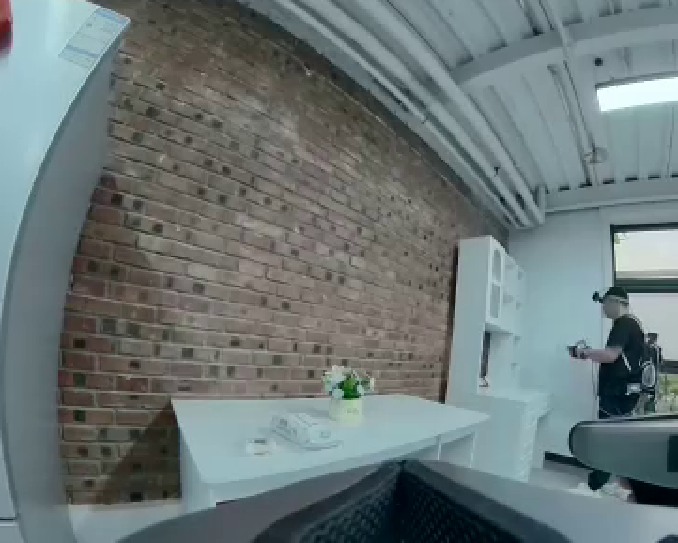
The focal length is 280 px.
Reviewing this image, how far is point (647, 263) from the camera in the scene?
193.4 centimetres

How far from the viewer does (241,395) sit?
1040 millimetres

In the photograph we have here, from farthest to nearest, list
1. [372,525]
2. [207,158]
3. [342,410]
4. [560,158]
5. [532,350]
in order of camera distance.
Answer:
[532,350], [560,158], [207,158], [342,410], [372,525]

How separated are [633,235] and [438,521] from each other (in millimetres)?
3721

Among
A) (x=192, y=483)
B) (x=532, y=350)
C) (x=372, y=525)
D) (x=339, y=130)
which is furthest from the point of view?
(x=532, y=350)

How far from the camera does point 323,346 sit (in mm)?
1312

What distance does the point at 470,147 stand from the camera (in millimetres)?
1890

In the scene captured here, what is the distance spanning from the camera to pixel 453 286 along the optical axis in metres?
2.092

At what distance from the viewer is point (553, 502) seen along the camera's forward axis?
4.9 centimetres

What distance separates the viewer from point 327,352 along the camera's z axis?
131.9 centimetres

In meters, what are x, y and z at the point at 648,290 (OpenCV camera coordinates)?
(3.096, 0.024, 1.863)

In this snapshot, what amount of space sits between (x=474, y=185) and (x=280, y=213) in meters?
1.948

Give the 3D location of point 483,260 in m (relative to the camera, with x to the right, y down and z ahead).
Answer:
(1.039, -0.111, 1.902)

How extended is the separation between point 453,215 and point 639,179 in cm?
218.5

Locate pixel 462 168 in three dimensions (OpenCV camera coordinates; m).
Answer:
(1.001, -0.902, 2.225)

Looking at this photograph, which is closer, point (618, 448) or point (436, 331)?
point (618, 448)

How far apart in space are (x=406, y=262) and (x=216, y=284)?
112.2 cm

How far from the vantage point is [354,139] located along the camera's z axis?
1.565 meters

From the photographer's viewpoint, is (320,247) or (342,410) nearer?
(342,410)

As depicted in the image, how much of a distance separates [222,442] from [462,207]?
2.388 metres

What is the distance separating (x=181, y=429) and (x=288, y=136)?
48.24 inches

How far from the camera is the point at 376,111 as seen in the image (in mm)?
1708

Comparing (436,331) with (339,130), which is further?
(436,331)
